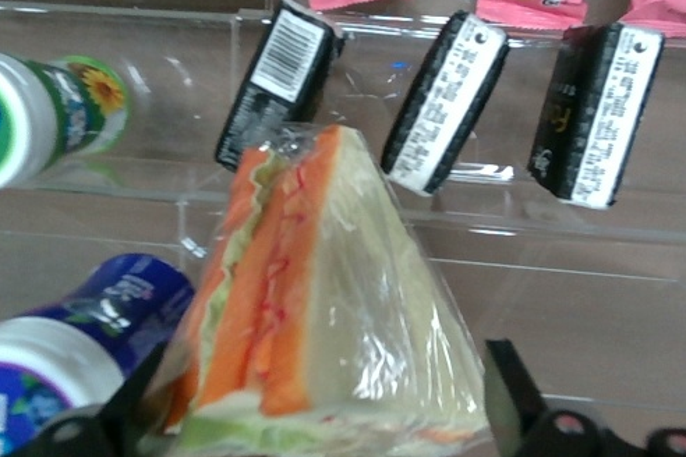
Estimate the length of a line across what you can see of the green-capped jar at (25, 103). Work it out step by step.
Physical span: about 4.8 cm
Edges: (25, 60), (25, 181)
Span in pixels = 181 - 60 = 121 px
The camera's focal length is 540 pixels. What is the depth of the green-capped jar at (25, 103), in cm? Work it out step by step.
Distance from the camera = focal length * physical span / span in pixels = 540 * 4.8 / 121 = 21.4 cm
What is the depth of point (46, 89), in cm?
21.4
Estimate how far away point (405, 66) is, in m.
0.350
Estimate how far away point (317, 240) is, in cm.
15.4
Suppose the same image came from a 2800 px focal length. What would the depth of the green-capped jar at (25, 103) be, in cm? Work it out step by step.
Distance from the camera = focal length * physical span / span in pixels = 2800 * 4.8 / 121 = 111.1 cm
